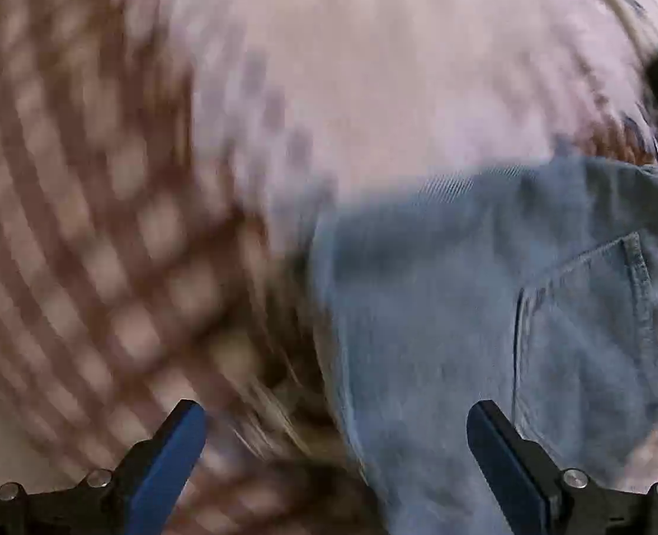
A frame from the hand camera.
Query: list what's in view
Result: A blue denim garment, a brown and cream checked fabric, a pale pinkish patterned fabric, and two gripper jaws.
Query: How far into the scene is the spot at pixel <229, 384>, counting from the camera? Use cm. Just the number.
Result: 14.6
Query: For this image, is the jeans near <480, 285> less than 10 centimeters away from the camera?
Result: No
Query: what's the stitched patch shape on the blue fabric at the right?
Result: a pocket
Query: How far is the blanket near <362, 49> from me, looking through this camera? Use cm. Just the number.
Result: 16.1
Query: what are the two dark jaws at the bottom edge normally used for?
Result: gripping and picking things up
